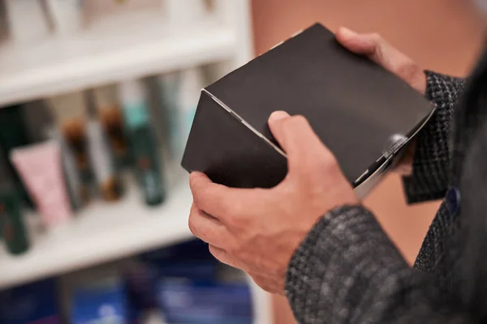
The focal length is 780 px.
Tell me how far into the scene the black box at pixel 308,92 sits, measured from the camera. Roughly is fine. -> 64cm
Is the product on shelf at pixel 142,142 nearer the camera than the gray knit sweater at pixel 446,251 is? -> no
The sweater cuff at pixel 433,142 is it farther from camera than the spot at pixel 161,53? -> no
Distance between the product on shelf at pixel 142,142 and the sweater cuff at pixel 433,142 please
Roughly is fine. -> 36cm
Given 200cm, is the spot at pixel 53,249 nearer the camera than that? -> yes
